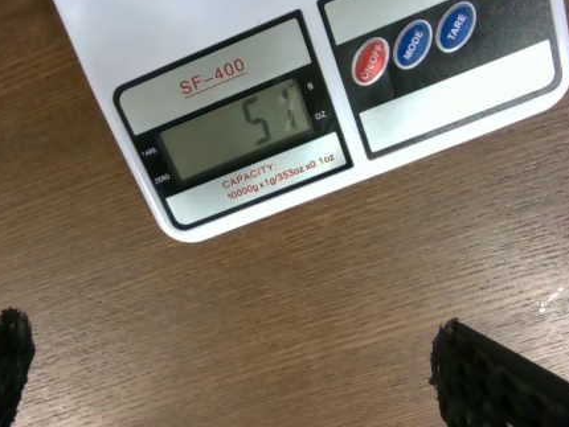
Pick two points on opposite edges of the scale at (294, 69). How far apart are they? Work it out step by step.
Actual size ~ 15.9 cm
Opposite edges: (97, 96), (561, 96)
Apparent size = 561 - 97 = 464 px
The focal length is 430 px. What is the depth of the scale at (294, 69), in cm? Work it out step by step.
Depth = focal length * actual size / apparent size = 430 * 15.9 / 464 = 14.7 cm
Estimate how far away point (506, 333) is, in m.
0.177
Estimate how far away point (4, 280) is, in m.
0.183
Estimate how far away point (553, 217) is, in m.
0.167
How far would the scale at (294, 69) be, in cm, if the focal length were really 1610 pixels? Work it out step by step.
Depth = focal length * actual size / apparent size = 1610 * 15.9 / 464 = 55.2 cm
